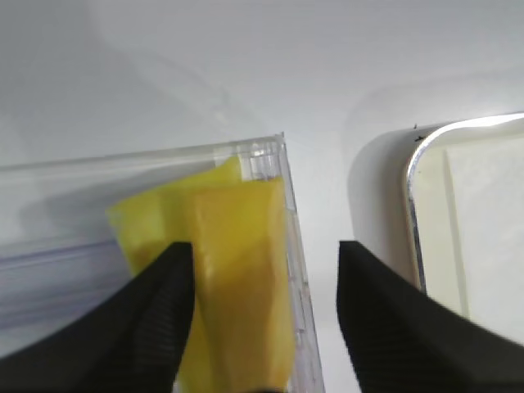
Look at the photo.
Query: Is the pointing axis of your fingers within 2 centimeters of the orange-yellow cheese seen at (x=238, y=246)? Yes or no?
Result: Yes.
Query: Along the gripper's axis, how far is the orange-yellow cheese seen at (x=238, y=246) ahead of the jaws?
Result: About 0.007 meters.
